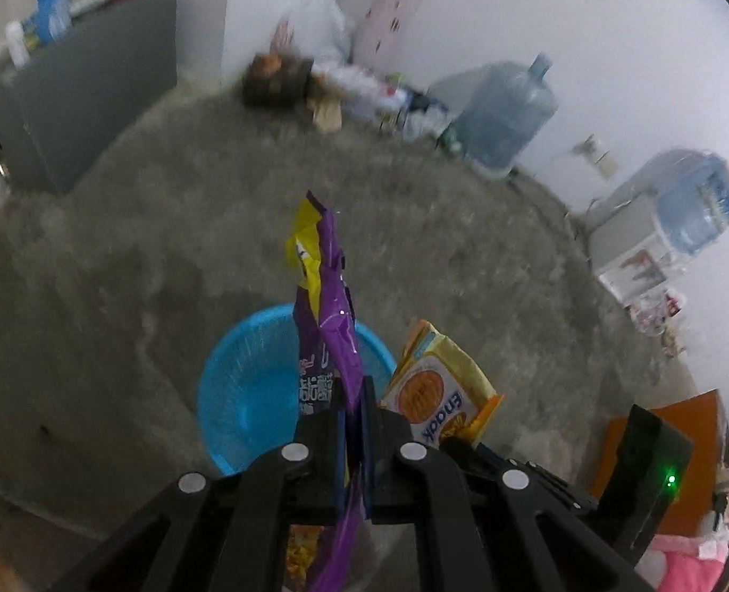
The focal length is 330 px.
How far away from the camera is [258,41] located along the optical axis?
2.639 ft

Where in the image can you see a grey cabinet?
(80,91)

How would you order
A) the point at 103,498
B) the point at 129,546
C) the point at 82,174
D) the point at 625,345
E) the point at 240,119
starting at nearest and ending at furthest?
the point at 129,546
the point at 103,498
the point at 82,174
the point at 240,119
the point at 625,345

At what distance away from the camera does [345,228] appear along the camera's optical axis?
0.732 m

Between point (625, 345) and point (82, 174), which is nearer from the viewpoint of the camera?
point (82, 174)

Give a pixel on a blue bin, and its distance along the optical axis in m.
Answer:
(251,388), 0.444 m

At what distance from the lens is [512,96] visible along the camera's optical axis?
2.617ft

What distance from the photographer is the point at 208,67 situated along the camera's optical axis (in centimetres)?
78.5

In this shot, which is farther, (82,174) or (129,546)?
(82,174)

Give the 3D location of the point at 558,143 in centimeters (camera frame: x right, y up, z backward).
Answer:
(74.4, 58.7, -100.1)

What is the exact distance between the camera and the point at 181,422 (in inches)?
18.51

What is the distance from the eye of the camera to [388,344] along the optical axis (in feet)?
2.127

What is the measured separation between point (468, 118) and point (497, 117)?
0.117m

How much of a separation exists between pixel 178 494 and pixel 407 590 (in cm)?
68.6

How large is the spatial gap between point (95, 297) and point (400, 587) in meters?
0.844

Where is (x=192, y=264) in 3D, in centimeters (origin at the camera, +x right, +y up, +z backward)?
(-34.2, 6.6, -59.0)

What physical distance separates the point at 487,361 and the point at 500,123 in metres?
0.740

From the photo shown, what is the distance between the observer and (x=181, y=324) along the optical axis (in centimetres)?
53.8

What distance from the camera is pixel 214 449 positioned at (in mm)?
304

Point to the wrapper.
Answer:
(430,394)
